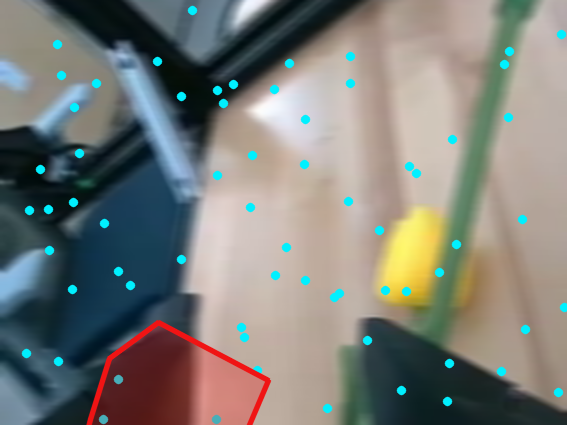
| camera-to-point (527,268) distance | 0.250 metres |
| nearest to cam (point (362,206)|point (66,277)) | point (362,206) |
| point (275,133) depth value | 0.456 metres |
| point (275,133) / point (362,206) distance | 0.140 metres |
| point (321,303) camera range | 0.318 metres |
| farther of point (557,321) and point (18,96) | point (18,96) |
